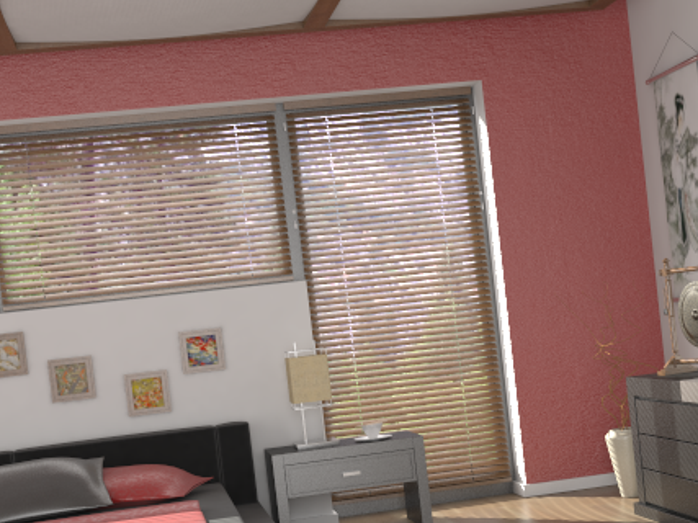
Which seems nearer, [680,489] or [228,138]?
[680,489]

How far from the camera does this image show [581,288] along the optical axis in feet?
24.0

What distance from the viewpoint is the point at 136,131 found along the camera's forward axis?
23.8ft

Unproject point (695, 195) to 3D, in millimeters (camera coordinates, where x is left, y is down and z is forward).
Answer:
(-1610, -307, 6709)

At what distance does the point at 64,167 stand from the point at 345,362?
66.0 inches

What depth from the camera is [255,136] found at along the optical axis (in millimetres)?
7354

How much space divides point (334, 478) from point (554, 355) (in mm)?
1421

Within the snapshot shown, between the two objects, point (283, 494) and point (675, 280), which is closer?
point (283, 494)

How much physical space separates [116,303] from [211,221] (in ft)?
2.23

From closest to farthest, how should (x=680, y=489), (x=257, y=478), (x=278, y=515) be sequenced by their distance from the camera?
(x=680, y=489)
(x=278, y=515)
(x=257, y=478)

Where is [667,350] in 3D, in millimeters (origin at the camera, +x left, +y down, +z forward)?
(-1621, 452, 7296)

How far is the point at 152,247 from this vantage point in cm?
721

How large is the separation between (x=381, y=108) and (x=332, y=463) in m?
1.90

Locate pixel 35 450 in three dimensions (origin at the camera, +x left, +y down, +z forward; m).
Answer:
(1.42, 0.86, 6.60)

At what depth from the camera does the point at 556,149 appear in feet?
24.0

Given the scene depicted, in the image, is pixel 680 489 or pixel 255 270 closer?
pixel 680 489

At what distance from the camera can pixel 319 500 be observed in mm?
6962

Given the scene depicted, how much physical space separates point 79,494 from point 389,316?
6.56 ft

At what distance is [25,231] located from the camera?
717 centimetres

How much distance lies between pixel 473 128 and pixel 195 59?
146 centimetres

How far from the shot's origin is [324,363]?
6.70m

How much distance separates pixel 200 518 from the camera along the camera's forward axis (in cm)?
508

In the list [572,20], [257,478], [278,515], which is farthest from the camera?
[572,20]
